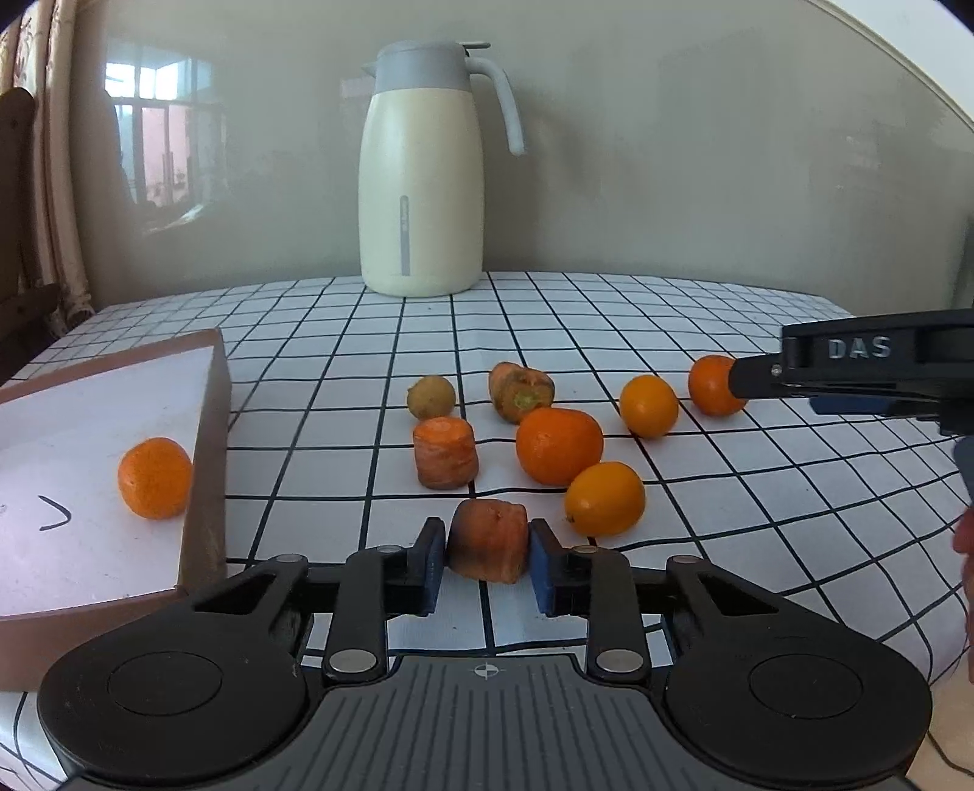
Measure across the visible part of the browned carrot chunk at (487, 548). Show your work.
Physical span ≈ 2.7 cm
Edge pixels: (485, 581), (492, 499)
Span in pixels = √((492 - 485)² + (581 - 499)²) = 82 px
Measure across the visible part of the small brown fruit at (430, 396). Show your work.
Physical span ≈ 2.7 cm
Edge pixels: (406, 401), (455, 392)
Span in pixels = √((455 - 406)² + (401 - 392)²) = 50 px
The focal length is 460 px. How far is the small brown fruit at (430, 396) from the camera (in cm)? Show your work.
Distance = focal length · physical span / span in pixels = 460 · 2.7 / 50 = 24.8 cm
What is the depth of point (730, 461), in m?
0.23
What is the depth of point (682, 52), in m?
0.42
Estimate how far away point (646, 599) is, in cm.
9.0
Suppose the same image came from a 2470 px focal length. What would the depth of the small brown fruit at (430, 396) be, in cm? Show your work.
Distance = focal length · physical span / span in pixels = 2470 · 2.7 / 50 = 133.4 cm
